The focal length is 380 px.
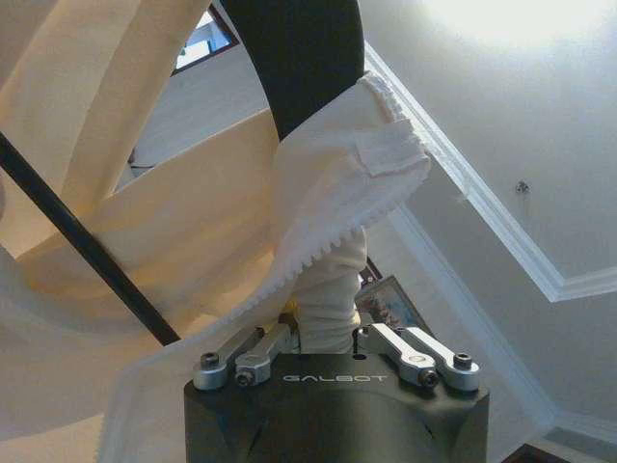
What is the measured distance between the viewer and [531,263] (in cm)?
241.9

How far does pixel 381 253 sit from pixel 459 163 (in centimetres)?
121.0

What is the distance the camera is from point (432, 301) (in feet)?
11.231

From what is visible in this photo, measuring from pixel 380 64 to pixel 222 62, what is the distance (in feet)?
6.357

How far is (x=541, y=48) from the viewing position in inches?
66.12

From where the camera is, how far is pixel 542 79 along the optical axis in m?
1.757

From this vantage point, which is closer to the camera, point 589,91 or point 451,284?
point 589,91

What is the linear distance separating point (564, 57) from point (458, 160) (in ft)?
3.339

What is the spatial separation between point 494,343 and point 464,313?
0.353 m

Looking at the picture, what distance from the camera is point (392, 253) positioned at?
11.648 feet

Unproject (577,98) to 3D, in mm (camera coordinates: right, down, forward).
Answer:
(1213, -602, 1661)

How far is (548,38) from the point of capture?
1.630 m

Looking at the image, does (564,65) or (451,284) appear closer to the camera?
(564,65)

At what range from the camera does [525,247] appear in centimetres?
243.3

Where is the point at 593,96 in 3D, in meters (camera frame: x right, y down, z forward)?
(1.236, -0.589, 1.603)

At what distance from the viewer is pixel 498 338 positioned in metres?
3.291

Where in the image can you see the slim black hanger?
[87, 246]
